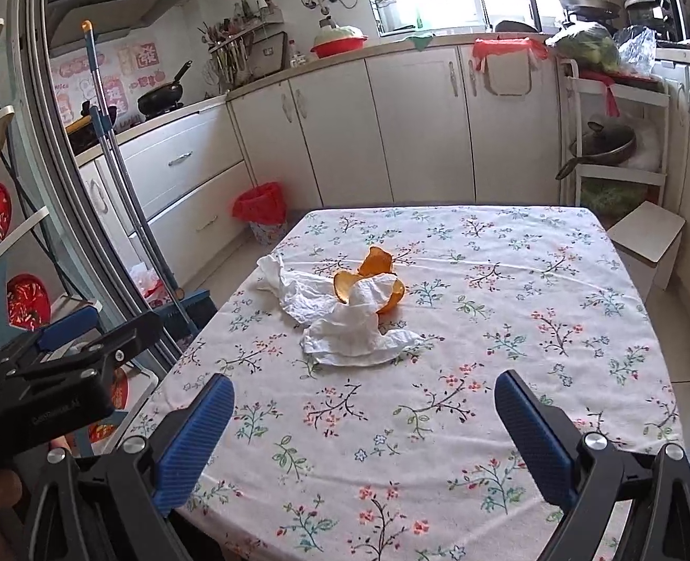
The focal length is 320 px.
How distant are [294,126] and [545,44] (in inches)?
43.76

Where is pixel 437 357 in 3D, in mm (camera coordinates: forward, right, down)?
(264, 79, 66)

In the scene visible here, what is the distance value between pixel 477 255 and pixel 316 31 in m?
1.76

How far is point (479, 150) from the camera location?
111.0cm

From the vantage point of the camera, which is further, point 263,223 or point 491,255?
point 263,223

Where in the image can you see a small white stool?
(646,240)

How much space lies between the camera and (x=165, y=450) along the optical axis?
0.07 metres

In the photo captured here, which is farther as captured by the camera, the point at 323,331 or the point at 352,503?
the point at 323,331

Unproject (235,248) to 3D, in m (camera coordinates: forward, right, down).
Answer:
(1.560, -0.556, -0.161)

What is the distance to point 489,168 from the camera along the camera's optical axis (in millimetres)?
1137

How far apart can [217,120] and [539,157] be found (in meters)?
1.44

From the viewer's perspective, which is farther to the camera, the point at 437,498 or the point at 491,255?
the point at 491,255

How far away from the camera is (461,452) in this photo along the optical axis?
186mm

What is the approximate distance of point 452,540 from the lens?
0.446 feet

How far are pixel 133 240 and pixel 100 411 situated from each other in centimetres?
121.2

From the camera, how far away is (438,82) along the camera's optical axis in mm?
1012

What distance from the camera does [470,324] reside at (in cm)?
28.3

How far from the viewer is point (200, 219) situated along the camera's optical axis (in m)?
1.34
